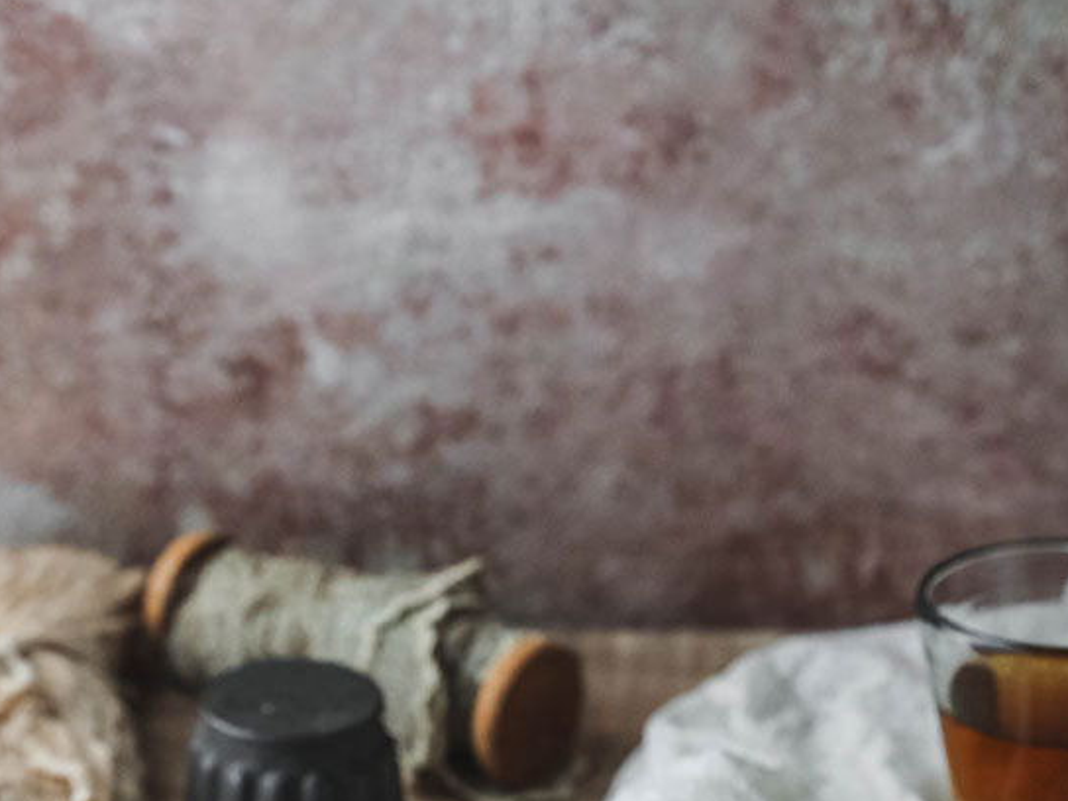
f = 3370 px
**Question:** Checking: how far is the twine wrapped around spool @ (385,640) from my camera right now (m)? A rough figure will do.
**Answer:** 0.87 metres.

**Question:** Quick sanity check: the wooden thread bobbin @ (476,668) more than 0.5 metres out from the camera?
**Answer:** Yes.

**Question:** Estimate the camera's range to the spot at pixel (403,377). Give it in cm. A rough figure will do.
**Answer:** 95 centimetres.

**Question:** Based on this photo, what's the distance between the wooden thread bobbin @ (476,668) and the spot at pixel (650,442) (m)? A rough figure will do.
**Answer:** 0.13 metres.

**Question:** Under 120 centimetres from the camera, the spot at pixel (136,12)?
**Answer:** Yes.

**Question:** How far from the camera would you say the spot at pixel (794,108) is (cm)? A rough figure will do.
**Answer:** 91 centimetres.

